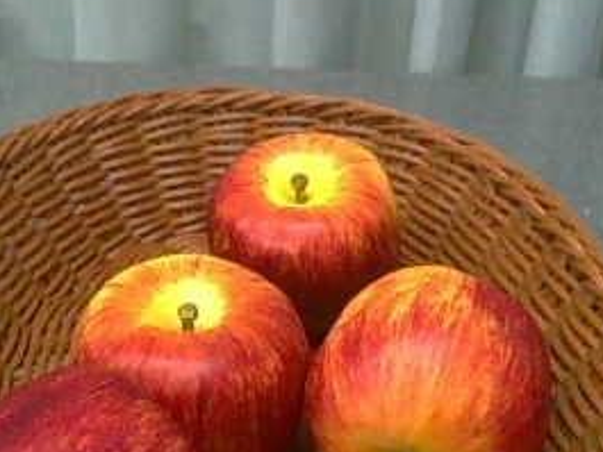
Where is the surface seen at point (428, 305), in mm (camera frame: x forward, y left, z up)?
(247, -34, -21)

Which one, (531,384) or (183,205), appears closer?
(531,384)

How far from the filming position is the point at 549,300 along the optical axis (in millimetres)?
309

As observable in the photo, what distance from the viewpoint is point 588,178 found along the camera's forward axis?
509mm

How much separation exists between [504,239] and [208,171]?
0.137 metres

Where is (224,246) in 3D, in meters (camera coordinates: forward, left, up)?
(0.315, 0.027, -0.007)

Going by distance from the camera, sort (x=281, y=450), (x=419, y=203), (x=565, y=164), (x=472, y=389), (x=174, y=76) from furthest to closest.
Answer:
(x=174, y=76), (x=565, y=164), (x=419, y=203), (x=281, y=450), (x=472, y=389)

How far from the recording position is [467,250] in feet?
1.169

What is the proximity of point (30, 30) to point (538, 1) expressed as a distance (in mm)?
365

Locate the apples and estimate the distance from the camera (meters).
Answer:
(274,357), 0.250 meters

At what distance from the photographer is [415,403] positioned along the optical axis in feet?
0.772

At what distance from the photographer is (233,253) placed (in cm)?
31.2

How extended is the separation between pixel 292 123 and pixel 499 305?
0.173 meters

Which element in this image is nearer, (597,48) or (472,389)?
(472,389)

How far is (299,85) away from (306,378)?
38.5 centimetres

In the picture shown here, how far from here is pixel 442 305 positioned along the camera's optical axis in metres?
0.247

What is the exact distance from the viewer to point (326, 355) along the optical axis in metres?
0.252

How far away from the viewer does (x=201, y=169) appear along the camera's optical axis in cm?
40.6
